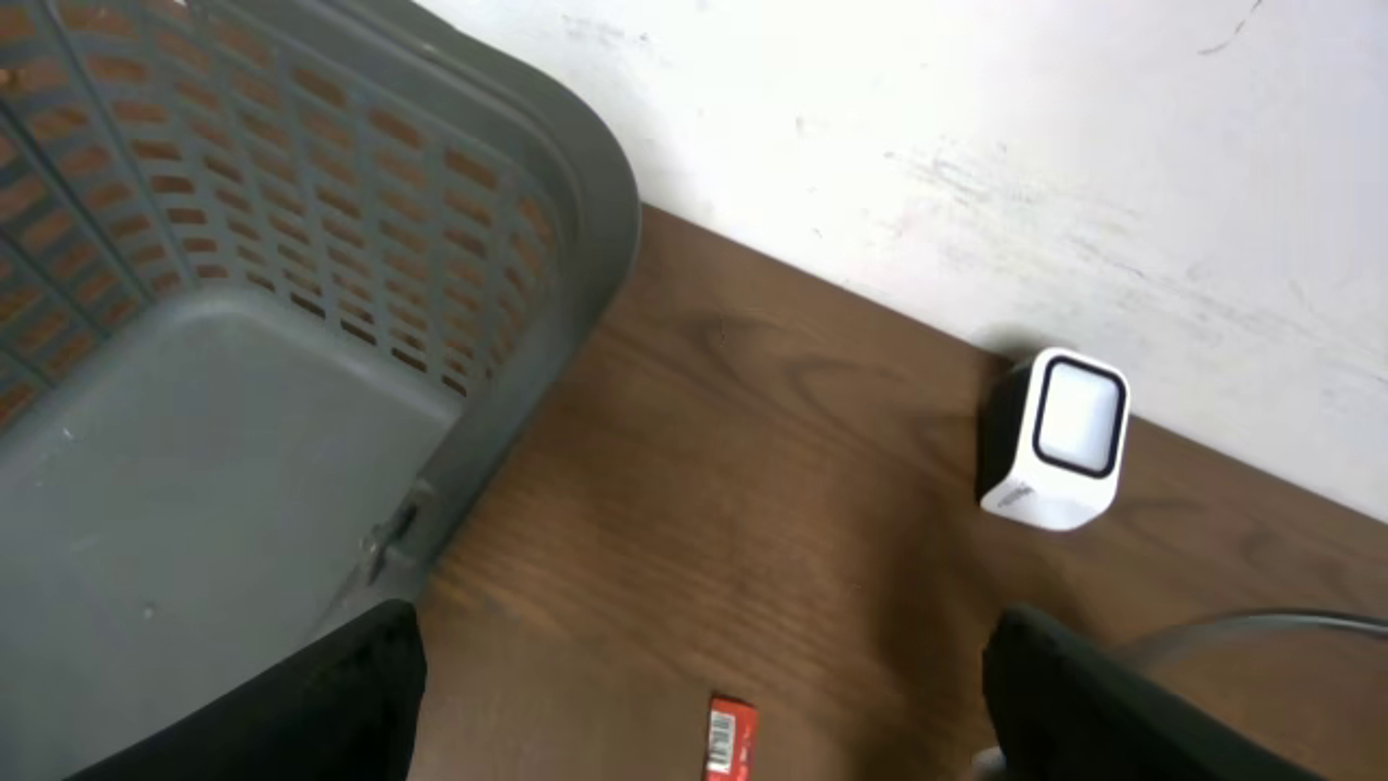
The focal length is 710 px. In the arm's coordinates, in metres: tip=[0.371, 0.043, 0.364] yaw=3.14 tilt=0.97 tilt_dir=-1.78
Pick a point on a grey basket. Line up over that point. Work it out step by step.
Grey basket: pixel (319, 209)
Where the gripper would land: (514, 730)
Gap right in the picture ≈ -0.141 m
Gap up in the picture ≈ 0.247 m
Picture right, in the arm's axes = (cos(yaw), sin(yaw)) = (cos(3.14), sin(3.14)) = (-1.000, 0.002)
Picture up, in the arm's axes = (-sin(yaw), cos(yaw)) = (-0.002, -1.000)
Move = gap right · picture right + gap up · picture up = -0.141 · (-1.000, 0.002) + 0.247 · (-0.002, -1.000) = (0.141, -0.247) m
New position = tip + move = (0.371, 0.043) + (0.141, -0.247) = (0.512, -0.204) m
Length of the move = √(0.141² + (-0.247)²) = 0.284 m
Lined up to begin with (within 0.02 m)? 0.284 ≥ 0.02, so no
